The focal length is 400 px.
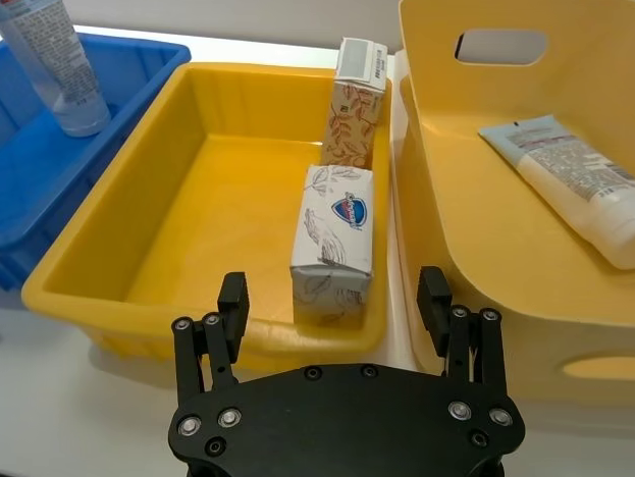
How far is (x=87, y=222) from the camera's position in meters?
0.224

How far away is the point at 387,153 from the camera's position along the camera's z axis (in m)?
0.264

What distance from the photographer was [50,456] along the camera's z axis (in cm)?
21.7

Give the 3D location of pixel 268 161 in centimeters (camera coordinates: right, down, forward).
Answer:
(-4.3, -6.8, 35.5)

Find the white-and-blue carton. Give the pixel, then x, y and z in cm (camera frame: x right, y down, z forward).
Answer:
(334,245), at (0.7, 0.3, 16.6)

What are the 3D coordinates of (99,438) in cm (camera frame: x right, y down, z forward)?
(-12.2, 11.2, 22.3)

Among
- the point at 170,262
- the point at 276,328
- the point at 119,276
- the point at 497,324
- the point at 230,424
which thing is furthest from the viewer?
the point at 170,262

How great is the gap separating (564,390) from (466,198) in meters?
0.174

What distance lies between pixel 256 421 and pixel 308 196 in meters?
0.102

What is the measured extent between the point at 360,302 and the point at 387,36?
16.08 inches

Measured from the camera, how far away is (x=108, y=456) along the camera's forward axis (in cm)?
21.7

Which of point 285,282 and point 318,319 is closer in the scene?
point 318,319

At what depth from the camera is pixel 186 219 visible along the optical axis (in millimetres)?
313

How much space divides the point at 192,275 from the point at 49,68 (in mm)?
197

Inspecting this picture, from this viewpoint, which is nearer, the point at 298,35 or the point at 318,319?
the point at 318,319

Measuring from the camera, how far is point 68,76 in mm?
317

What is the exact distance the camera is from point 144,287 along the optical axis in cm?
27.5

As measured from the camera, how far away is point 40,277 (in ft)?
0.653
